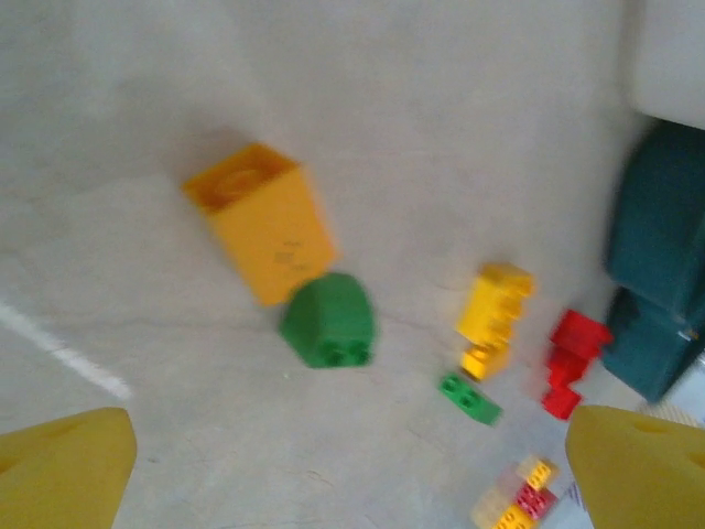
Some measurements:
Operator: A scanner reads this picture one horizontal line at a time, beginning with the bottom line. Which of the green brick at x=329, y=322 or the orange brick at x=264, y=226 does it reach first? Answer in JSON.
Robot: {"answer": "the green brick"}
Operator: If this photo were flipped upside down, would the green brick at x=329, y=322 appear above the orange brick at x=264, y=226? Answer in JSON.
Robot: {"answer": "yes"}
